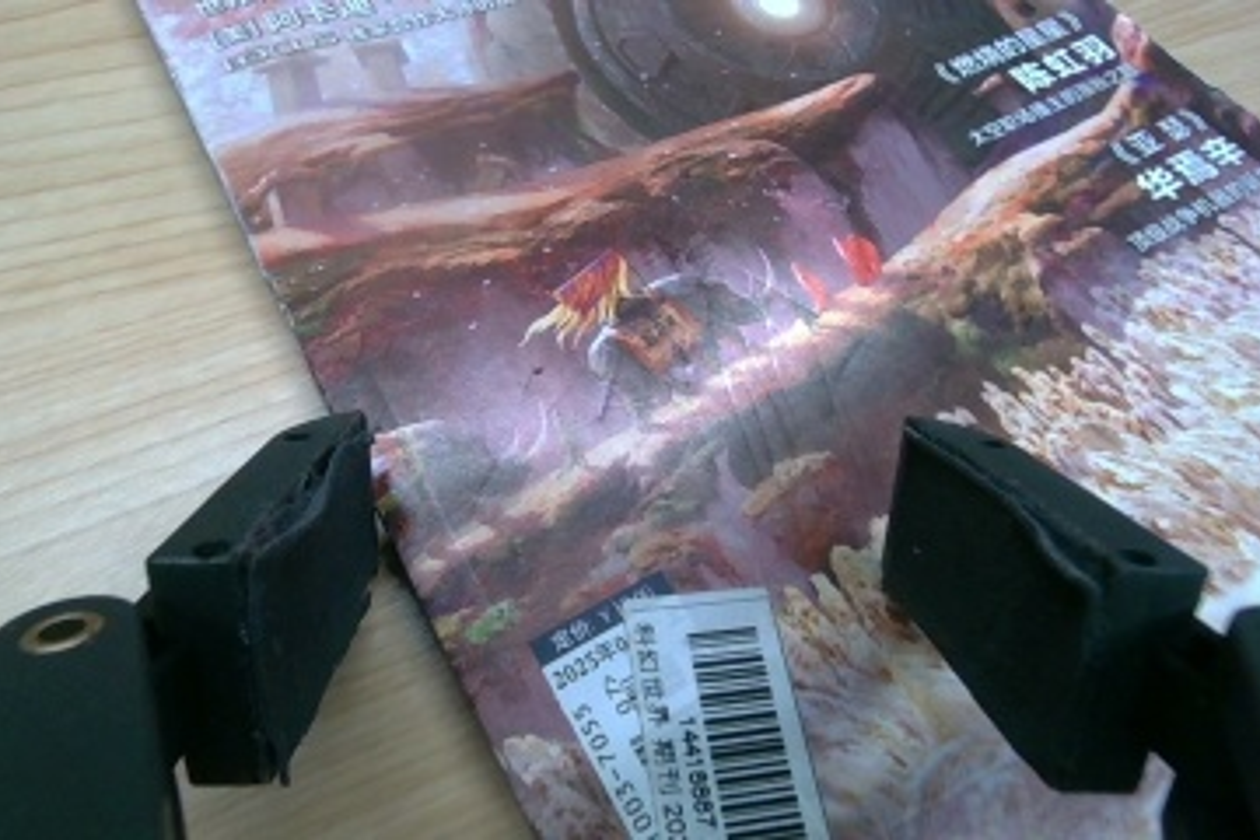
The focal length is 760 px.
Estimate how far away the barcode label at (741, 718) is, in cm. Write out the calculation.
Real size ≈ 1.8 cm
Opposite edges: (647, 742), (793, 705)
Apparent size = √((793 − 647)² + (742 − 705)²) = 151 px
Depth = focal length × real size ÷ apparent size = 760 × 1.8 ÷ 151 = 9.1 cm
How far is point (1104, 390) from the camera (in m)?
0.116
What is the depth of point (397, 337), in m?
0.107
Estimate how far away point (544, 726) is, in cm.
8.7
